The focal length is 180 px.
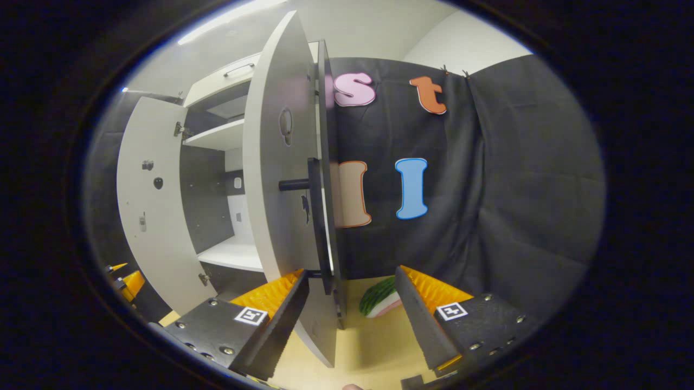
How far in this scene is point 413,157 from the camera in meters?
0.659

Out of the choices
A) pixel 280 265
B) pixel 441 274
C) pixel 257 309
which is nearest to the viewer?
pixel 257 309

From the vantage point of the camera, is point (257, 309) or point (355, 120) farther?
point (355, 120)

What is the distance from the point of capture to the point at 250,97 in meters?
0.093

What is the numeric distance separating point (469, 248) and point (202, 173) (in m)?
1.284

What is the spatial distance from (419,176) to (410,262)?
1.529ft

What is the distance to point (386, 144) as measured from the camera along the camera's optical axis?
2.155 feet

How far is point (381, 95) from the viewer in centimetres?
61.5

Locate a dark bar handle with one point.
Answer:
[303,184]

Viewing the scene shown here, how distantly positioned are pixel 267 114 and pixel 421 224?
2.442ft

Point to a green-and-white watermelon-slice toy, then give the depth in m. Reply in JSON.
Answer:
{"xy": [380, 297], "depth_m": 0.567}

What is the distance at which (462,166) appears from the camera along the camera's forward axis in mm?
629

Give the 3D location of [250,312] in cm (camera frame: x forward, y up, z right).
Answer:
(6.4, -7.0, -5.3)

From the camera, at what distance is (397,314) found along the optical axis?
1.717 feet

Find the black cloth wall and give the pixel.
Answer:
[515,189]

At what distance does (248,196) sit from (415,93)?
0.816 metres

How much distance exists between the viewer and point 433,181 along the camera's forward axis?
0.670 m

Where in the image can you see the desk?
[373,346]

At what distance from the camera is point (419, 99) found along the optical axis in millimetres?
600

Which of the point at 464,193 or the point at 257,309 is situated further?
the point at 464,193

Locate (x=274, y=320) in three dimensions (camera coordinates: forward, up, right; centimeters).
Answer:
(6.7, -7.7, -4.1)
